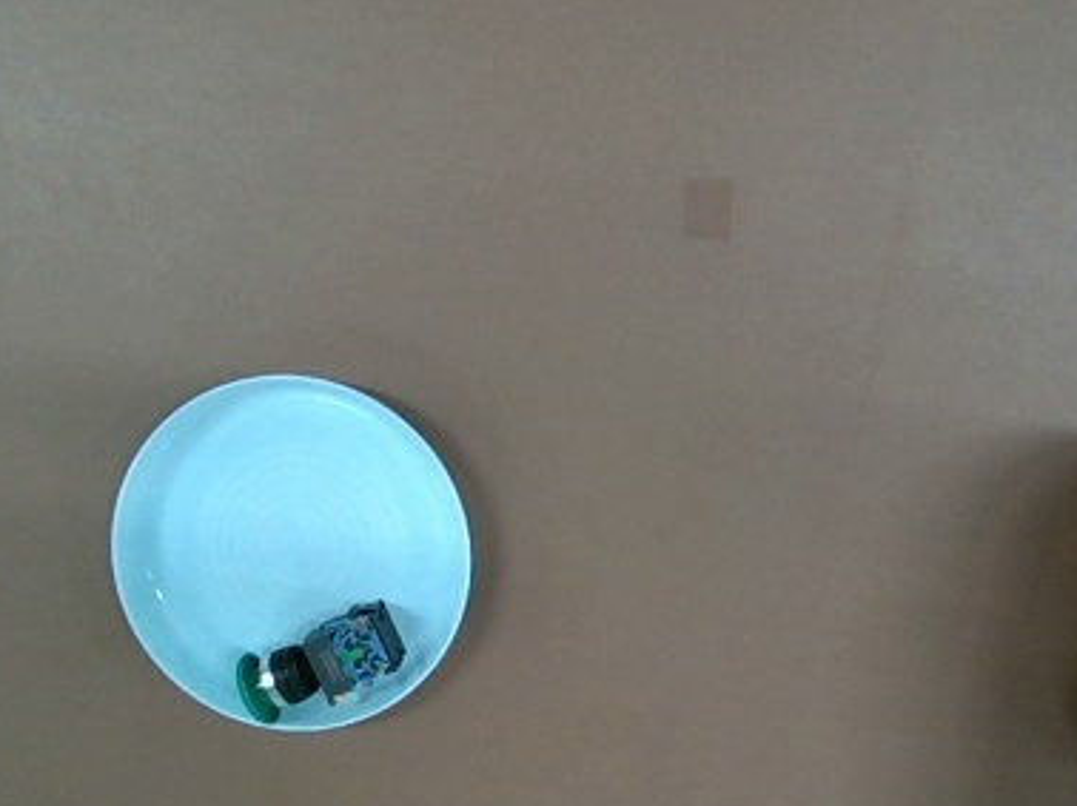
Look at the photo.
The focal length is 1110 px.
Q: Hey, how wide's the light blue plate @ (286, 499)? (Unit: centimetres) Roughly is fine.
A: 18 centimetres.
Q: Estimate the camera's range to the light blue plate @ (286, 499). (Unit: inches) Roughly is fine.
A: 23 inches.
